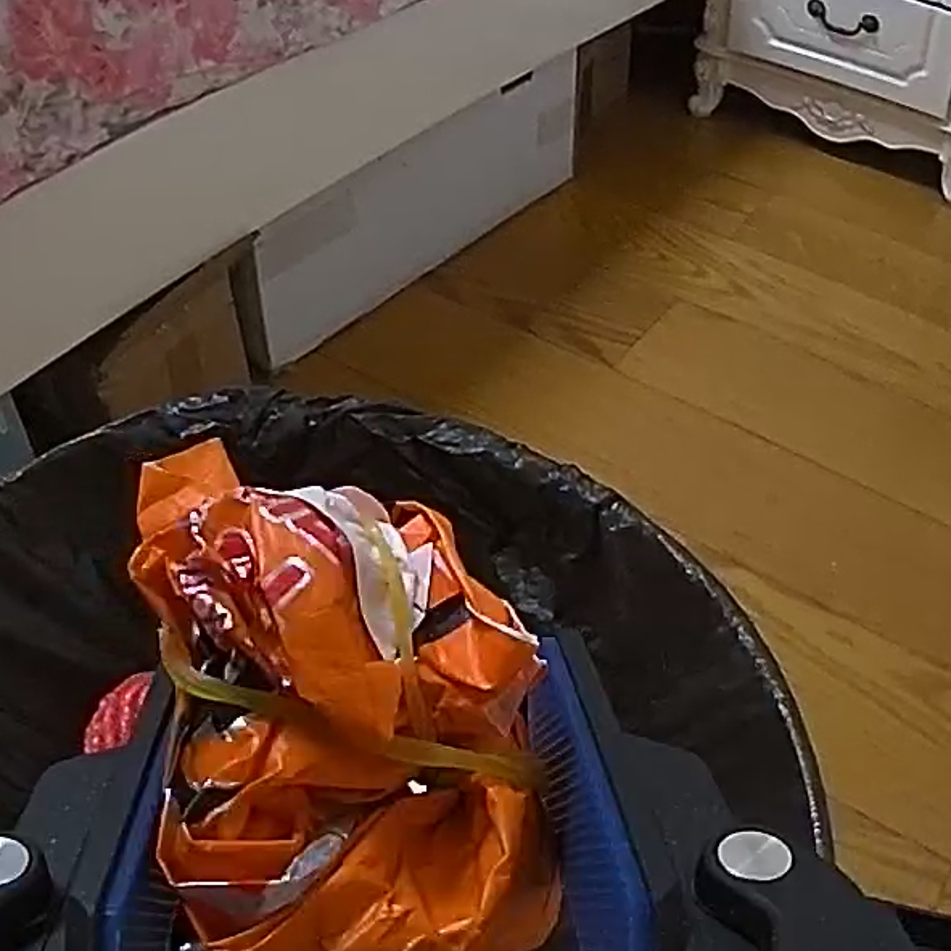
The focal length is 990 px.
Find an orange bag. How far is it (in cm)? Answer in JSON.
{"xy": [351, 839], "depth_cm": 8.3}
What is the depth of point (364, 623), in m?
0.089
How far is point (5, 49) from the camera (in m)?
0.665
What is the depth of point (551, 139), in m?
1.410
